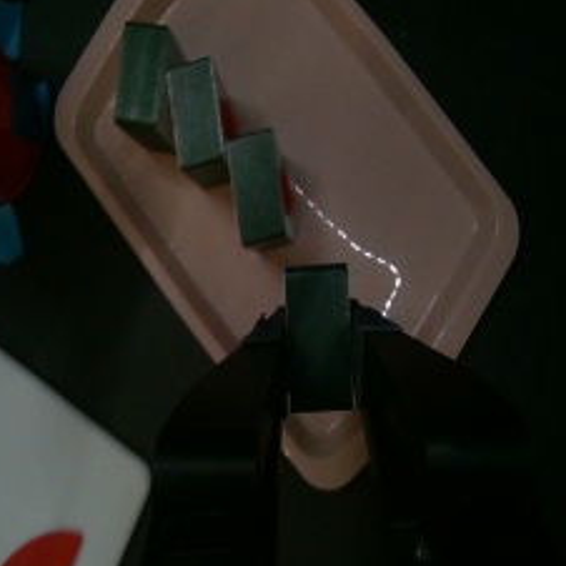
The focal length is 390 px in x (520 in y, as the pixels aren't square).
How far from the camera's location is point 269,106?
0.209m

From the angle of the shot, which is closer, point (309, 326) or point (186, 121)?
point (309, 326)

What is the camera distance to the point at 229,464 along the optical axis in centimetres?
7.1

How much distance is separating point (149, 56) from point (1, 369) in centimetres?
14.8

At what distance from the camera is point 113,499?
0.206 meters

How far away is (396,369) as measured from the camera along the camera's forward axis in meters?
0.093

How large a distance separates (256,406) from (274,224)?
9.4cm

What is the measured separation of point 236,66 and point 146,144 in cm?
5.7

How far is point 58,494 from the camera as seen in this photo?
20.8 centimetres

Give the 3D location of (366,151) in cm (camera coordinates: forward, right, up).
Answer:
(20.4, 4.4, 5.2)

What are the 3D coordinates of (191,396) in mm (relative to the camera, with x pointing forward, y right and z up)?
(87, -20, -19)

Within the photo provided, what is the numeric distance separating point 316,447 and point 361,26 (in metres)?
0.162

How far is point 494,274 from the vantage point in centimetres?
19.1

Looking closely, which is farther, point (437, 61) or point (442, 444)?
point (437, 61)

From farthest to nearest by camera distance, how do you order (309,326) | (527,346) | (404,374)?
(527,346) → (309,326) → (404,374)

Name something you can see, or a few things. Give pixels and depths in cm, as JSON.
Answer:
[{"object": "pink tray", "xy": [409, 194], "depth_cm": 20.2}]

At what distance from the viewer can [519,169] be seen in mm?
200

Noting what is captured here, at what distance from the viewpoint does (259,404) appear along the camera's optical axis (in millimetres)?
84
